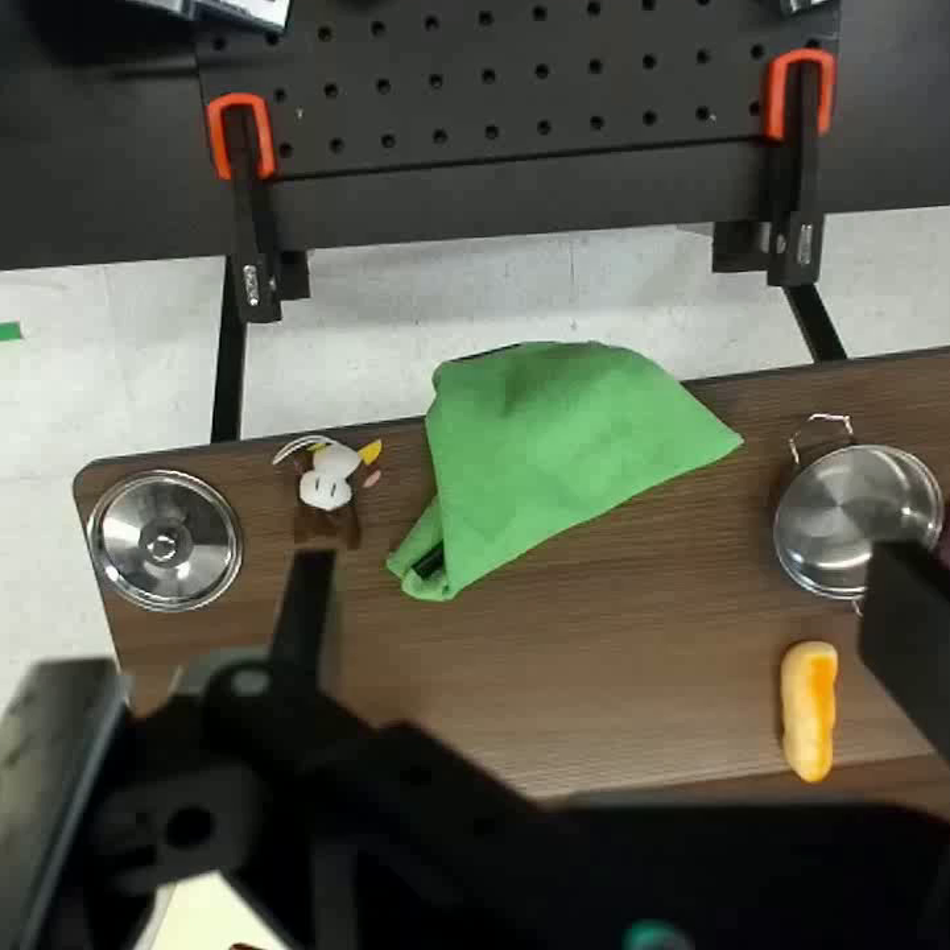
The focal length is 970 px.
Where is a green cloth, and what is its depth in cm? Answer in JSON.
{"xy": [562, 424], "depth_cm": 56.6}
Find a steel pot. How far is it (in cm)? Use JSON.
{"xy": [860, 496], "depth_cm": 58.3}
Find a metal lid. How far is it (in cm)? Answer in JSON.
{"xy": [162, 532], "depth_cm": 62.7}
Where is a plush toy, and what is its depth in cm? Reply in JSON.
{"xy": [339, 470], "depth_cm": 58.9}
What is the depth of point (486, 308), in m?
1.335
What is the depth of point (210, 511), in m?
0.621
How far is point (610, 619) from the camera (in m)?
0.631
